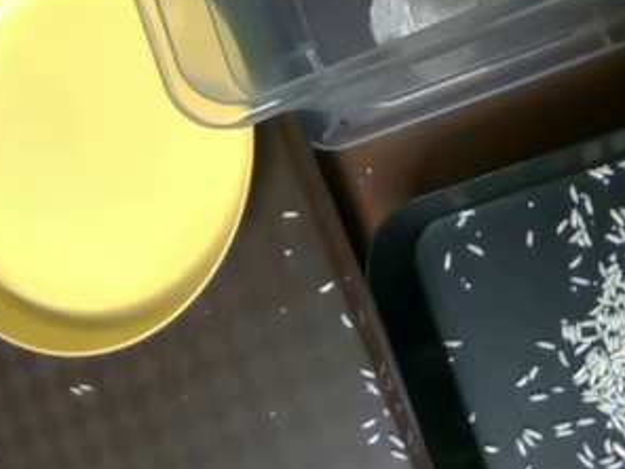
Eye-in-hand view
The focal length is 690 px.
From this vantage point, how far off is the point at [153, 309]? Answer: Estimated at 30.0cm.
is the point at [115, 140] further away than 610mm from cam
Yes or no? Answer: No
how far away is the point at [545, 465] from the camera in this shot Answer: Close to 26.0cm.
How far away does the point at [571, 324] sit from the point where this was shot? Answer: Looks like 25.3cm.
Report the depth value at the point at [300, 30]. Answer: About 27.1cm.
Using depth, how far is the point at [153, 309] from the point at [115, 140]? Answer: Roughly 7.7cm in a straight line.
